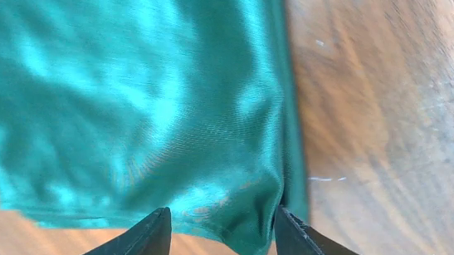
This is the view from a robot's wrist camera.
i need the depth for the cloth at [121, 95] about 7.3 inches
Camera view: the cloth left or right of the gripper? left
